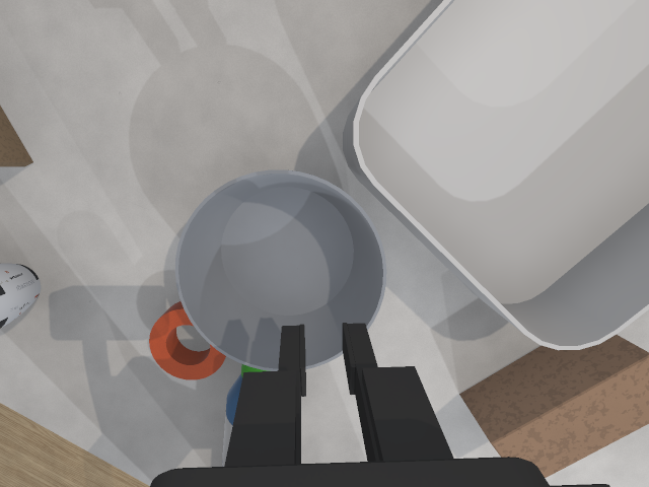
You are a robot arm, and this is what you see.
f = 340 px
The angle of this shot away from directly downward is 13 deg.
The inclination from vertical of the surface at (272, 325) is 19 deg.
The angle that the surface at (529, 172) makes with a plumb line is 90 deg.
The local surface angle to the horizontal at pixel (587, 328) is 90 deg.
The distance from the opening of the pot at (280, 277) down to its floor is 5.3 centimetres.
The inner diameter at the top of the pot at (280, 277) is 11.6 centimetres.
